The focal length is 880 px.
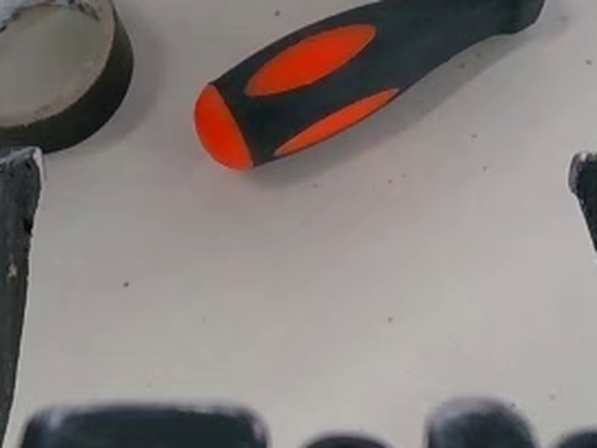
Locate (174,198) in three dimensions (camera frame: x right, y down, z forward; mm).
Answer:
(-31, -7, 221)

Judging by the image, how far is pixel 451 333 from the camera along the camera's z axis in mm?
207

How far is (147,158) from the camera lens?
0.224 metres

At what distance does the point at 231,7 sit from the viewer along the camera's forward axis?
23.9 cm

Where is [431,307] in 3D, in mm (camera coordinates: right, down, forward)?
(31, 19, 210)

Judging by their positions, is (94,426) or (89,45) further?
(89,45)

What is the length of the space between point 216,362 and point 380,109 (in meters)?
0.076

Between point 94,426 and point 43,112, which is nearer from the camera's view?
point 94,426

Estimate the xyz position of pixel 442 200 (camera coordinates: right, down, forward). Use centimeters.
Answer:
(3.5, -0.6, 21.9)

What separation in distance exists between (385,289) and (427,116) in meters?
0.047

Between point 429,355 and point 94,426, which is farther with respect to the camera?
point 429,355

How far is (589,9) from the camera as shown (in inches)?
9.20

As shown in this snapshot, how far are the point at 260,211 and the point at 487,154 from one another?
0.058m

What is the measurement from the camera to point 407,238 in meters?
0.216

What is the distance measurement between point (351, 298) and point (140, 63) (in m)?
0.085

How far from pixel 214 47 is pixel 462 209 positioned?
79mm

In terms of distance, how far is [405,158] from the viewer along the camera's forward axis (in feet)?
0.731

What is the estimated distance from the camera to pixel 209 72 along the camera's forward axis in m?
0.232

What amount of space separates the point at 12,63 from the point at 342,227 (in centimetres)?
9.7

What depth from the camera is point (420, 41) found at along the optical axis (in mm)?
207

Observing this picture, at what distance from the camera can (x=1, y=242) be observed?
8.8cm
